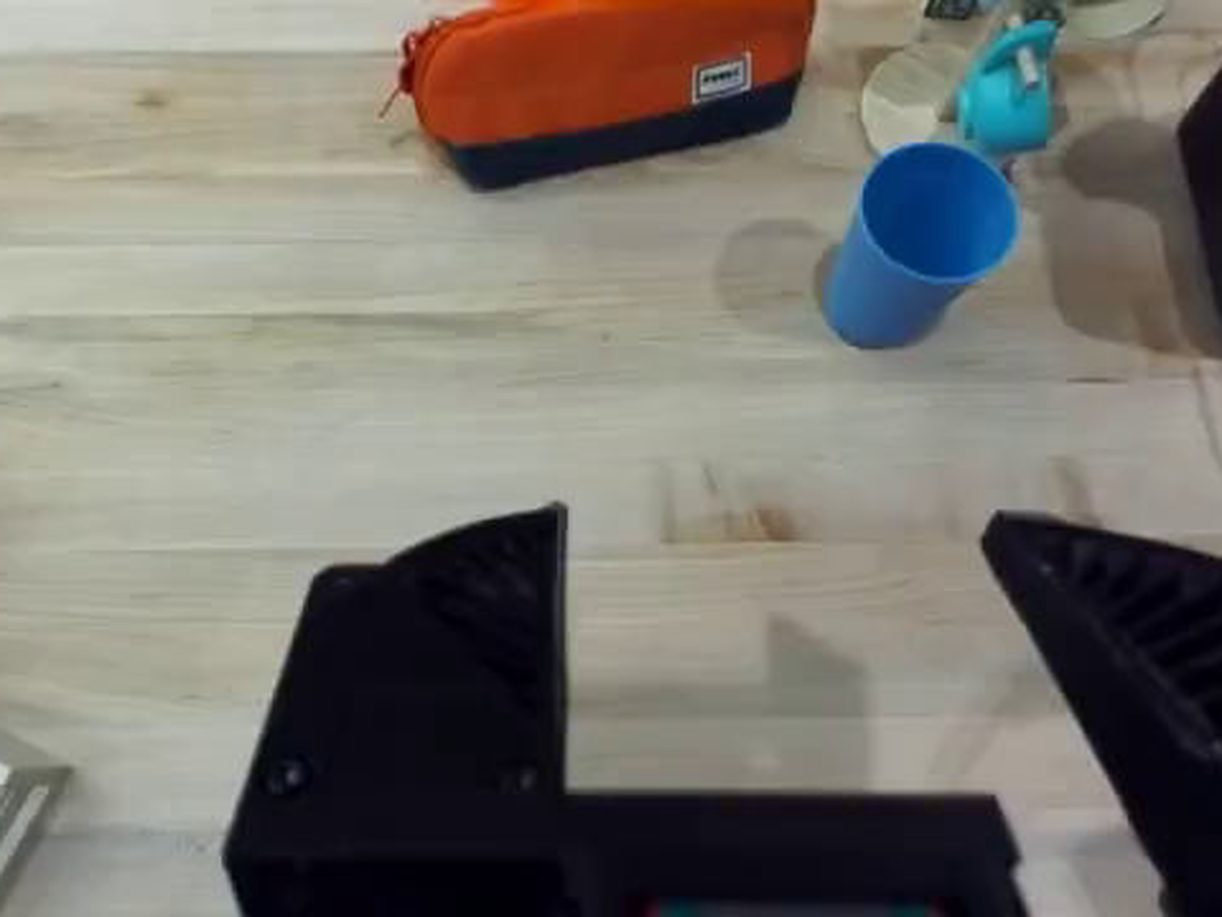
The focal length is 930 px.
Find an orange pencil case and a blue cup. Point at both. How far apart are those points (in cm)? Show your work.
Orange pencil case: at (558, 87), depth: about 50.7 cm
Blue cup: at (930, 238), depth: about 50.0 cm
Gap in the image plane: about 21.7 cm
Depth gap = 50.7 - 50.0 = 0.7 cm
Straight-line distance = sqrt(gap in the image plane^2 + depth gap^2) = sqrt(21.7^2 + 0.7^2) = 21.7 cm
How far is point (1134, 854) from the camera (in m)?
0.457
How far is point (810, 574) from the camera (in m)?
0.496
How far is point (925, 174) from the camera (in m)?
0.466
